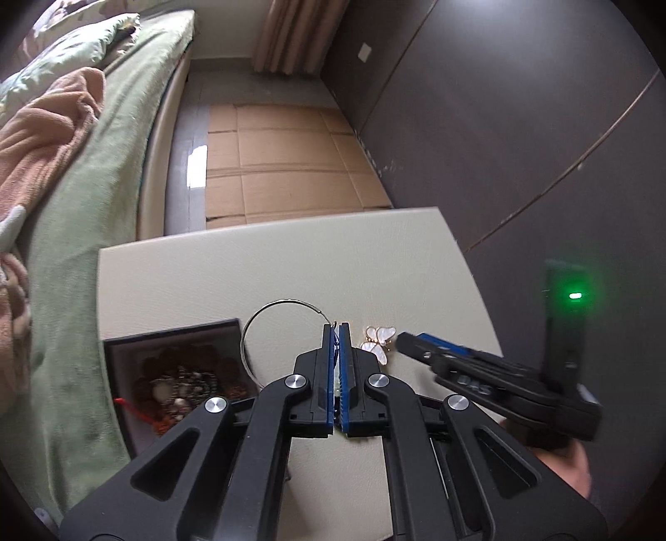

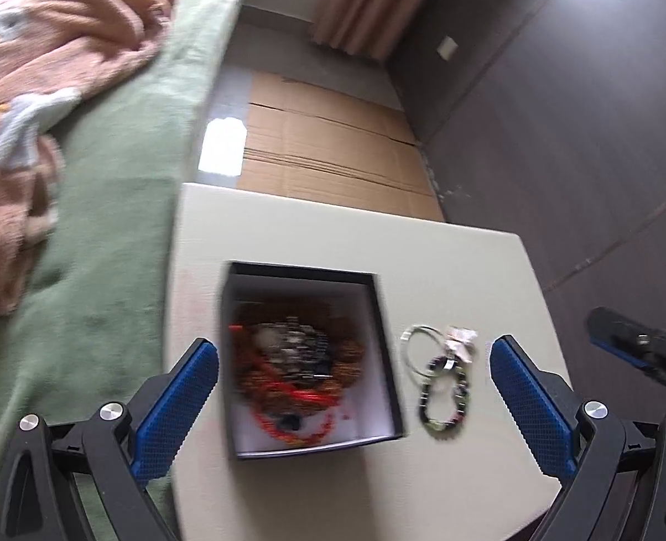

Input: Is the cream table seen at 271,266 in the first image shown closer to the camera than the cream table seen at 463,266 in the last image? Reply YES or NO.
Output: YES.
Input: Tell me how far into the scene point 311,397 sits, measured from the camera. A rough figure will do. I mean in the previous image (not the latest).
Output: ~3 in.
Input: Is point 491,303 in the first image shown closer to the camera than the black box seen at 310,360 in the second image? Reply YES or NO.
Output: NO.
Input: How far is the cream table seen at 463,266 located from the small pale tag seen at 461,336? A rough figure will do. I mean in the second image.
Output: ~4 in.
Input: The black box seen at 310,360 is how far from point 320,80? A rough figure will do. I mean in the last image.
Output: ~54 in.
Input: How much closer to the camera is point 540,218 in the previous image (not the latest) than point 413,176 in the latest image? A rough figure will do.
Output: 28 in.
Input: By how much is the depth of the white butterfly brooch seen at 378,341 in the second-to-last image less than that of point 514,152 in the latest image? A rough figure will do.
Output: 24 in.
